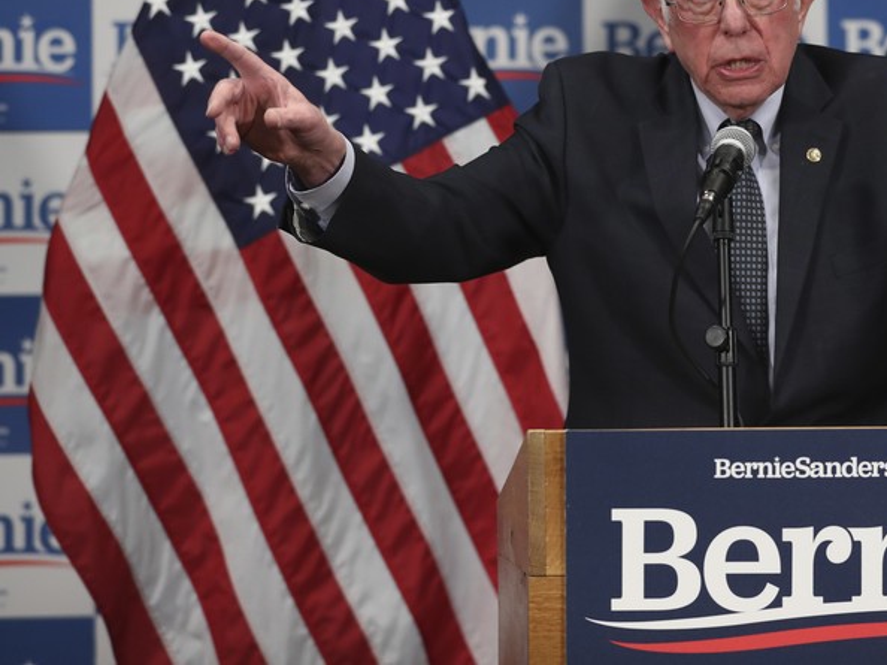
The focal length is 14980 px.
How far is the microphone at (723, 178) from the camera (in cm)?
1473.9
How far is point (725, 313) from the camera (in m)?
14.73
